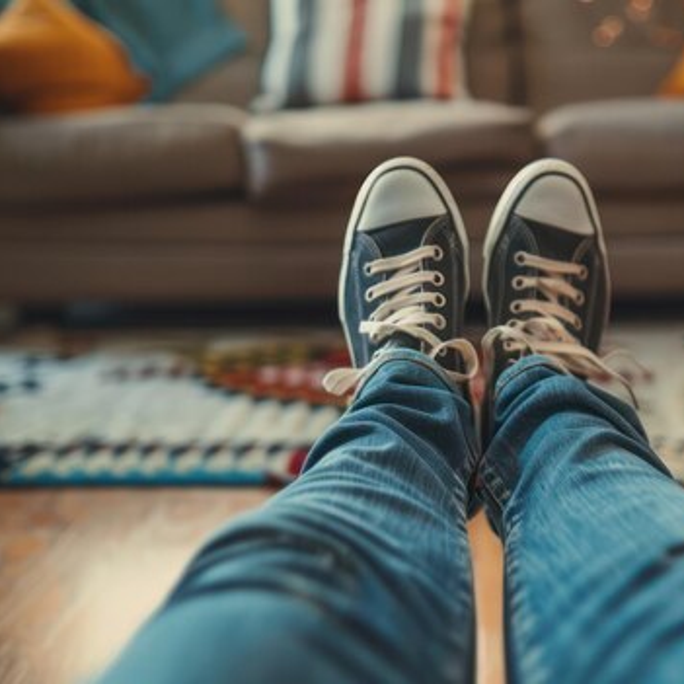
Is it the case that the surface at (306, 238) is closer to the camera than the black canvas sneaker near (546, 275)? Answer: nope
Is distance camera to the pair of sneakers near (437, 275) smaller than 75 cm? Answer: nope
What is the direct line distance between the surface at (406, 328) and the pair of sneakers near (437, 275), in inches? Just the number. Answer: 4.3
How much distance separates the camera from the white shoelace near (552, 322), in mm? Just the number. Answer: 1034
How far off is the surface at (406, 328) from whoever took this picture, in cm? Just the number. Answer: 98.2
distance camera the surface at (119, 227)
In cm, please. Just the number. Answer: 163.1
